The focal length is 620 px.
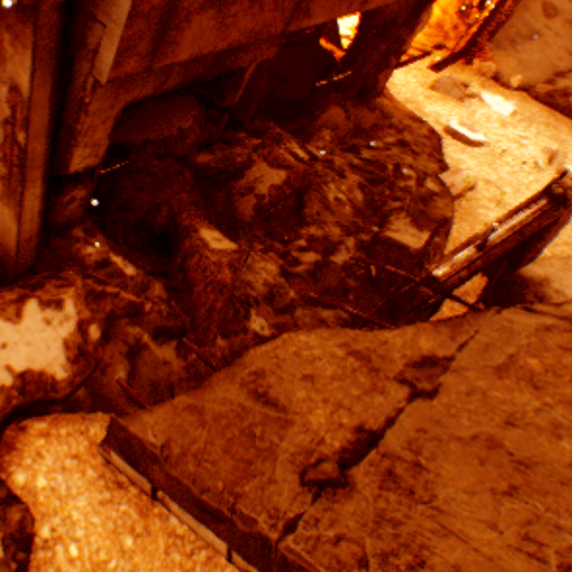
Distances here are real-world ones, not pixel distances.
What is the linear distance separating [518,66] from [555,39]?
130 centimetres

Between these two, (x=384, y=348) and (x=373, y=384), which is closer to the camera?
(x=373, y=384)

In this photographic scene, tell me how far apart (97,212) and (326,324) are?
81.8 inches

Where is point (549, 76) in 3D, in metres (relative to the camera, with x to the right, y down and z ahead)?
(4.84, -3.93, 11.52)

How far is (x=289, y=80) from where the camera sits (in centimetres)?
764

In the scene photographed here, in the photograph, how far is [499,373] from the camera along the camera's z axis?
388 cm

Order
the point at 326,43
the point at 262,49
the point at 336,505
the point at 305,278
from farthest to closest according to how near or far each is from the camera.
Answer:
the point at 326,43 → the point at 305,278 → the point at 262,49 → the point at 336,505

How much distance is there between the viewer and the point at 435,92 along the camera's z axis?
33.0 ft

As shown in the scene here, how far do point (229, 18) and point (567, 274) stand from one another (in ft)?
14.0

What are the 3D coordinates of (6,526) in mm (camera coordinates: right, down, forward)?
(-1527, 1266, 3511)

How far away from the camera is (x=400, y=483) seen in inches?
125

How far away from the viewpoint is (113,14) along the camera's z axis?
307 centimetres

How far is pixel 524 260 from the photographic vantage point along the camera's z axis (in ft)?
18.5

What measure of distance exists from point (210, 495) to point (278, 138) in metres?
4.00

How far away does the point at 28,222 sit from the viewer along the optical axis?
395cm

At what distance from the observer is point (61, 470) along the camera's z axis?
392 cm

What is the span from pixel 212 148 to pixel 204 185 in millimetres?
374

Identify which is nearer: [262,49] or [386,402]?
[386,402]

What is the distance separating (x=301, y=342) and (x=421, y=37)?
9.86 metres

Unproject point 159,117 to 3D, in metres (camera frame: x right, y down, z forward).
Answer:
(-1.01, -1.35, 4.73)

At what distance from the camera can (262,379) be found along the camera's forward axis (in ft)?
12.3

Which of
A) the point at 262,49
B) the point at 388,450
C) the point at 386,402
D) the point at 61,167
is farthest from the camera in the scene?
the point at 262,49
